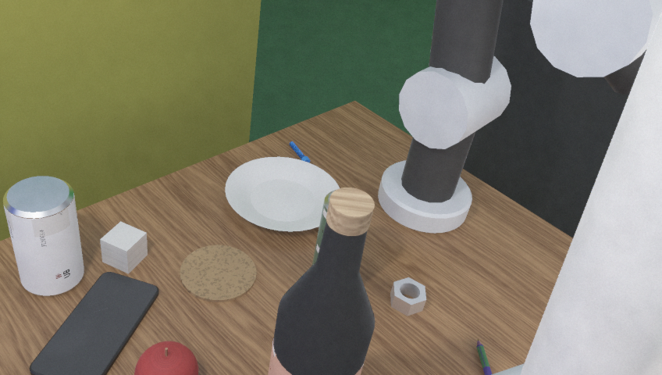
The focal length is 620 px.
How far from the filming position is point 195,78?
1.208 m

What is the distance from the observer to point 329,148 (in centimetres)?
98.8

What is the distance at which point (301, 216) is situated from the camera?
0.844 m

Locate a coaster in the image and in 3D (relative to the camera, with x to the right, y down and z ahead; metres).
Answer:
(218, 273), at (-0.135, 0.103, 0.740)

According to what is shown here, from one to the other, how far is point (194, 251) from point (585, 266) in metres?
0.516

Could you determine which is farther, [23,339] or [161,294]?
[161,294]

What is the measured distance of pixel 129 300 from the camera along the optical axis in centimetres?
68.4

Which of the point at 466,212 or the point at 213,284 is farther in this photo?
the point at 466,212

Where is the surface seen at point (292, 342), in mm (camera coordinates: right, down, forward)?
(-28, 114, 456)

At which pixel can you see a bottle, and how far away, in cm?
(329, 299), 43.9 cm

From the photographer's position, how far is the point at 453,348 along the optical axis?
710 millimetres

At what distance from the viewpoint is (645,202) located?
0.311m

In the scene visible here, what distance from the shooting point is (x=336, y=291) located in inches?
17.21

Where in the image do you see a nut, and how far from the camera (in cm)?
(406,302), 72.8 cm

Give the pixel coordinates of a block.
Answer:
(124, 247)

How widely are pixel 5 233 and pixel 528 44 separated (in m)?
1.012

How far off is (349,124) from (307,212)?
255 millimetres

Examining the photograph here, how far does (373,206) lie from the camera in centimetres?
40.9

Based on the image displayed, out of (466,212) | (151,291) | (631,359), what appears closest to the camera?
(631,359)

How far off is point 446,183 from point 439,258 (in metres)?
0.102

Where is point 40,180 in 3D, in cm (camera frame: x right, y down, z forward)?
(-30.2, -0.7, 64.5)
